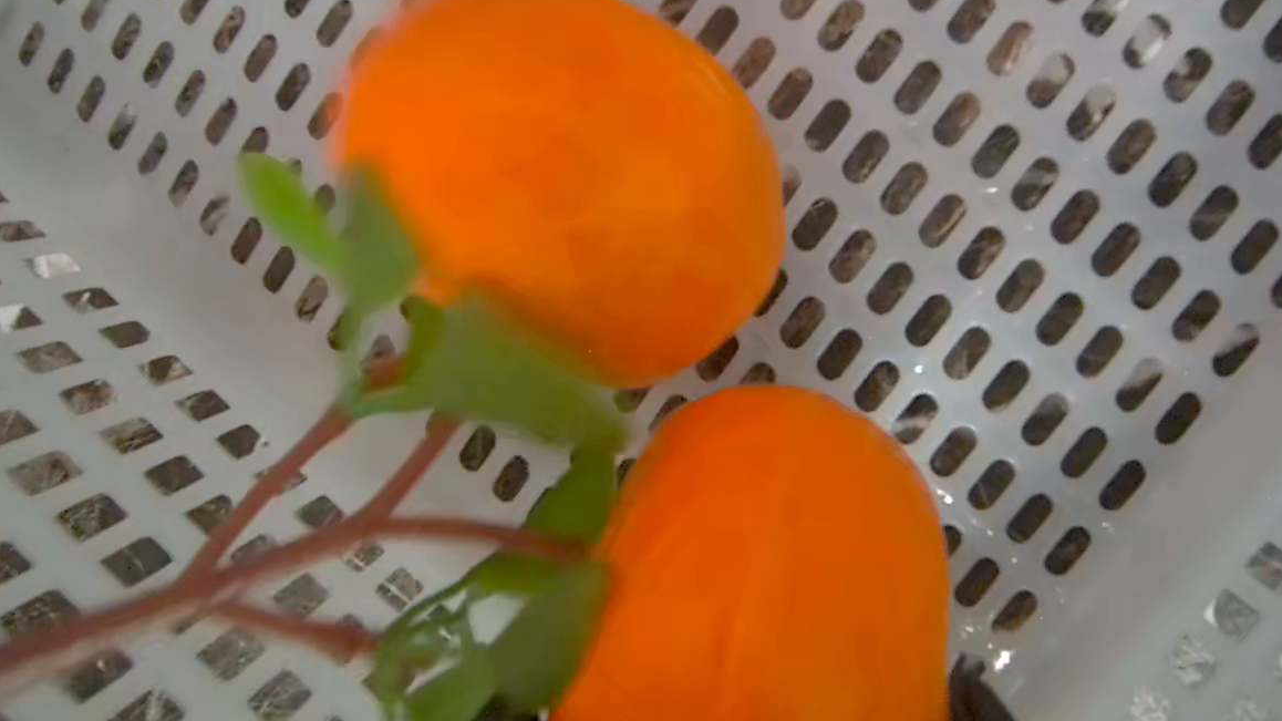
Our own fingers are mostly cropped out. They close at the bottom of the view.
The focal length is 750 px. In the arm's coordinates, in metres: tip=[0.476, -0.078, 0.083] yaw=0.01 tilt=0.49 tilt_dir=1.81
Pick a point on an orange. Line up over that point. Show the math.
Orange: pixel (754, 714)
Going straight down, the gripper lands at: (737, 713)
Offset right in the picture ≈ 0.004 m
Offset up in the picture ≈ 0.009 m
Picture right, in the arm's axes = (cos(yaw), sin(yaw)) = (cos(0.01), sin(0.01)) = (1.000, 0.010)
Picture up, in the arm's axes = (-sin(yaw), cos(yaw)) = (-0.010, 1.000)
Move = offset right · picture right + offset up · picture up = 0.004 · (1.000, 0.010) + 0.009 · (-0.010, 1.000) = (0.004, 0.009) m
Target = tip + move = (0.476, -0.078) + (0.004, 0.009) = (0.480, -0.069) m
Length of the move = √(0.004² + 0.009²) = 0.010 m
Lined up before the move (within 0.02 m)? 0.010 < 0.02, so yes
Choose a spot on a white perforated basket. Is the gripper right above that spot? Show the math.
White perforated basket: pixel (1278, 95)
Going straight down, the gripper lands at: (737, 713)
Offset right in the picture ≈ 0.097 m
Offset up in the picture ≈ 0.087 m
Picture right, in the arm's axes = (cos(yaw), sin(yaw)) = (cos(0.01), sin(0.01)) = (1.000, 0.010)
Picture up, in the arm's axes = (-sin(yaw), cos(yaw)) = (-0.010, 1.000)
Move = offset right · picture right + offset up · picture up = 0.097 · (1.000, 0.010) + 0.087 · (-0.010, 1.000) = (0.096, 0.088) m
Target = tip + move = (0.476, -0.078) + (0.096, 0.088) = (0.572, 0.010) m
Length of the move = √(0.096² + 0.088²) = 0.130 m
Lined up (within 0.02 m)? 0.130 ≥ 0.02, so no
